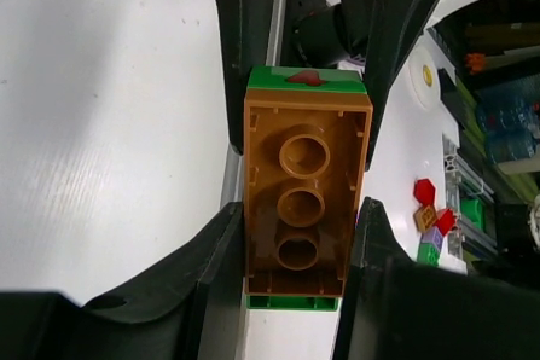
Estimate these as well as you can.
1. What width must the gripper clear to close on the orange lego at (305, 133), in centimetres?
That'd be about 3.1 cm.
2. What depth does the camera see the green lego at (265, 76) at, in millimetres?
134 mm, roughly.
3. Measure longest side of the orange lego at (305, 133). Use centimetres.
around 6.5 cm
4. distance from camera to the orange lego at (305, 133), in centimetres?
The orange lego at (305, 133) sits about 12.1 cm away.
